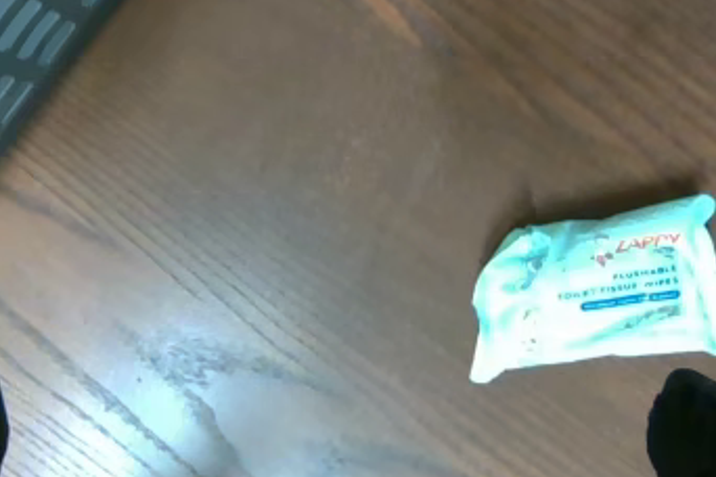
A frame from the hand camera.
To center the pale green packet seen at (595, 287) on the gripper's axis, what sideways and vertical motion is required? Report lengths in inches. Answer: 5.2 in right, 4.8 in down
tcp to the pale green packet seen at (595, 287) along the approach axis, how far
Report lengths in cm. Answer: roughly 19.6 cm
